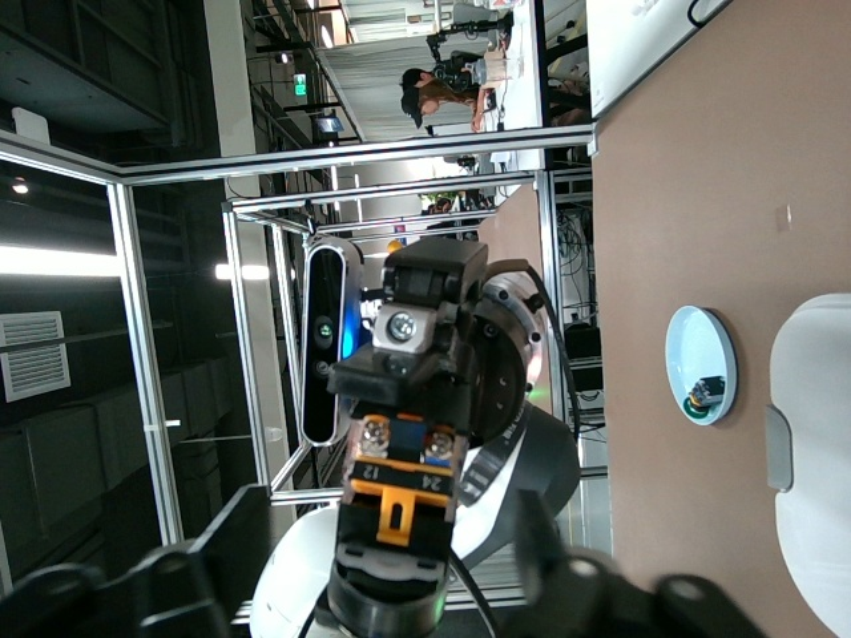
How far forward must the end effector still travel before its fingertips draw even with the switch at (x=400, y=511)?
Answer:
about 0.044 metres
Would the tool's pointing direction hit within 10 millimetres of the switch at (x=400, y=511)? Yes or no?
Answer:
no
